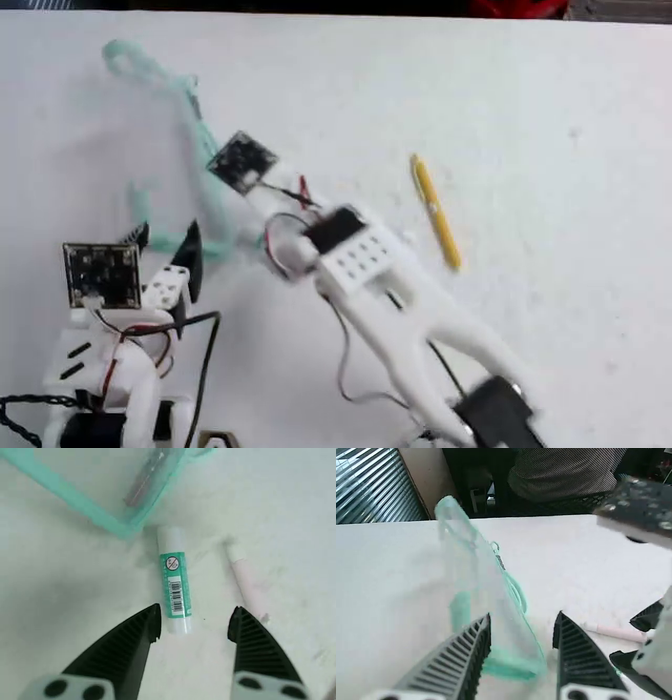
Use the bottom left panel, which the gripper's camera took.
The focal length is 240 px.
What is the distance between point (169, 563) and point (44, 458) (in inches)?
5.02

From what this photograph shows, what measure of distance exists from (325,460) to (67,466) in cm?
22.5

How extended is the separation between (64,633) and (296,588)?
0.664 ft

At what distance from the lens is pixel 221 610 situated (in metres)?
0.206

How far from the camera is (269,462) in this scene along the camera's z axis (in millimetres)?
211

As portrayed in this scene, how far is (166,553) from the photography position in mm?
185

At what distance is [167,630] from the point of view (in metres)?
0.201

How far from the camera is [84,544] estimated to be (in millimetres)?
192

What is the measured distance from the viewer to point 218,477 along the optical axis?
0.674 feet

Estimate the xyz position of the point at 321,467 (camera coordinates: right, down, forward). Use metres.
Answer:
(0.142, -0.093, 0.216)

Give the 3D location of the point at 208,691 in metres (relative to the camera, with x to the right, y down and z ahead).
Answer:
(0.038, 0.105, 0.207)

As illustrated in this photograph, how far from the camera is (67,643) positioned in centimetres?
19.3

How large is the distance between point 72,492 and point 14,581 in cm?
8.2

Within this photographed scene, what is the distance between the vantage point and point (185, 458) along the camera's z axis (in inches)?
7.90

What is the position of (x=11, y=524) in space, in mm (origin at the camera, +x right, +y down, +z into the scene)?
(-118, -35, 184)

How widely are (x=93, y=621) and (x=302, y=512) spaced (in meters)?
0.205

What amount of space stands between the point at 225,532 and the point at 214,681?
0.130m

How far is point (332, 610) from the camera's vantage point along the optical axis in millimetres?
220
